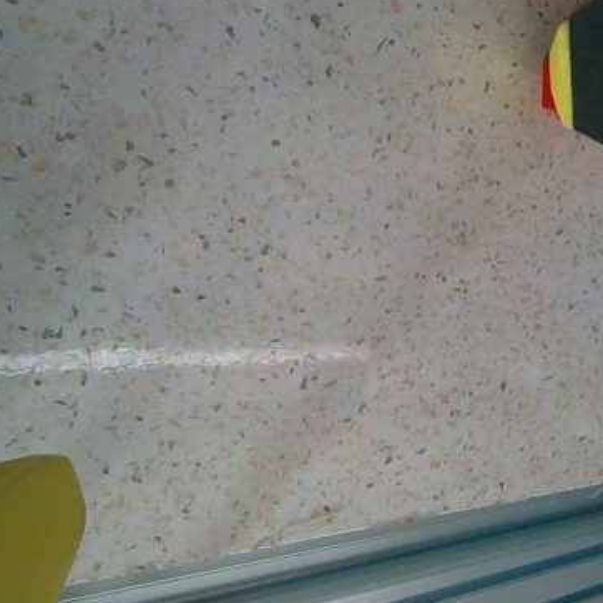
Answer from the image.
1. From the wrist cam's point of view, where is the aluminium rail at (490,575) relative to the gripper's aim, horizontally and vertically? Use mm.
Approximately 47 millimetres to the right and 221 millimetres down.
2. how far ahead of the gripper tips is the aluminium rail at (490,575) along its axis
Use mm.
Roughly 152 millimetres.
